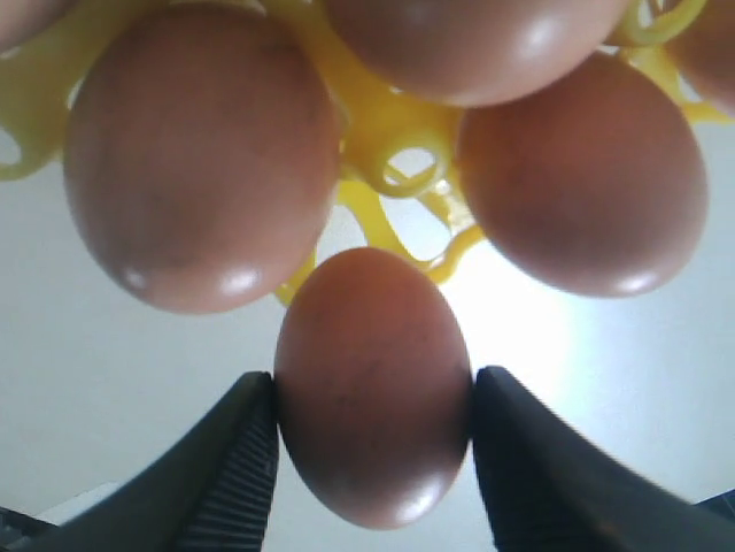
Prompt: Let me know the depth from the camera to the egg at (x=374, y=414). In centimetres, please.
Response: Roughly 10.0 cm from the viewpoint.

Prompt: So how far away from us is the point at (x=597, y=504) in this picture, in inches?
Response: 2.7 in from the camera.

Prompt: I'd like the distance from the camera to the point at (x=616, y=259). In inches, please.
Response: I'd estimate 3.8 in.

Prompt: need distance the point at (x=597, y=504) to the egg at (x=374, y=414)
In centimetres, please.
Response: approx 4.1 cm

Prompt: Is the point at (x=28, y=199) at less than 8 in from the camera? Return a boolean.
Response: true

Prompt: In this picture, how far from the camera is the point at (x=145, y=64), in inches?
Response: Somewhere near 3.0 in.

